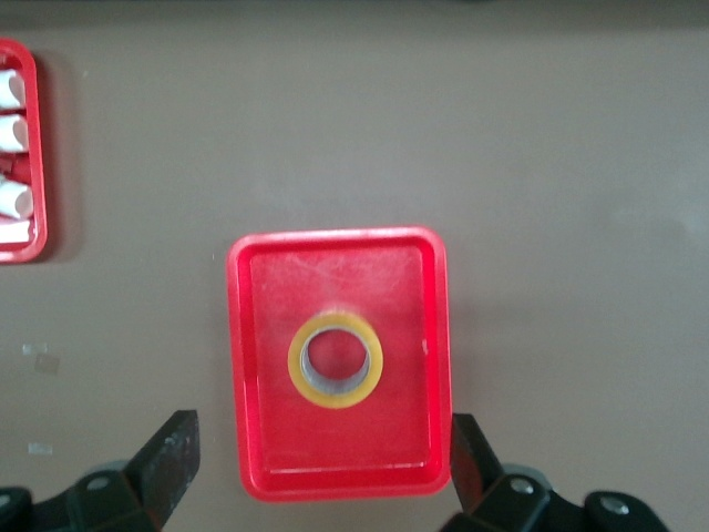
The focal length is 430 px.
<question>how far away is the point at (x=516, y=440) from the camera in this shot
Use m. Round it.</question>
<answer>0.55</answer>
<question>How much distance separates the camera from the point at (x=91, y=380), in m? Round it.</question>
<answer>0.55</answer>
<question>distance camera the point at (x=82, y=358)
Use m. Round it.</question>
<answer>0.55</answer>
